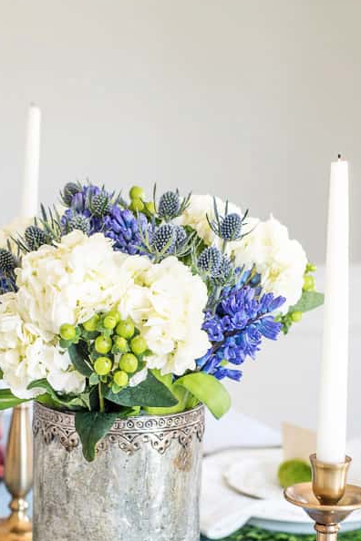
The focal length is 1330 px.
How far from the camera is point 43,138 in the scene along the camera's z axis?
326 centimetres

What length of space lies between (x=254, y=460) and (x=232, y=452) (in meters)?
0.06

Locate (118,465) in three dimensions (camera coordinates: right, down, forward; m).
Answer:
(-0.05, 0.16, 1.07)

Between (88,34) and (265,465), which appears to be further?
(88,34)

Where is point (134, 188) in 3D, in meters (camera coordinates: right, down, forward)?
(-0.04, -0.07, 1.12)

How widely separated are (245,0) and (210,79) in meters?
0.22

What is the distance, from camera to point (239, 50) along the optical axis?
342 cm

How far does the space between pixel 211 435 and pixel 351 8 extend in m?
1.91

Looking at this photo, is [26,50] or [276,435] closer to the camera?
[276,435]

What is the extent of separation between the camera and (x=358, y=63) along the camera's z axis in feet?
11.7

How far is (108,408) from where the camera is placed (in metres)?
1.08

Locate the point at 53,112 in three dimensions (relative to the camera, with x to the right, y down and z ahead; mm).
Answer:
(-309, -382, 3260)

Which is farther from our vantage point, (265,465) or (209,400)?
(265,465)

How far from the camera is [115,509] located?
1072 millimetres

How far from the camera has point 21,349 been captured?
1.00 m

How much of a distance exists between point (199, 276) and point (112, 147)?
231 cm

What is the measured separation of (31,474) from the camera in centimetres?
149

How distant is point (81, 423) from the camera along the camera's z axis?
1.04 meters

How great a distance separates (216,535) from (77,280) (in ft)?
1.85

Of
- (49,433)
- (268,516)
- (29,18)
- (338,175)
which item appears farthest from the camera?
(29,18)

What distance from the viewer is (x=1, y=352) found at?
101cm

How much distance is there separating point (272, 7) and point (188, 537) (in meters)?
2.51

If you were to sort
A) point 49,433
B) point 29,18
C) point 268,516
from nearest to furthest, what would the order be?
point 49,433
point 268,516
point 29,18
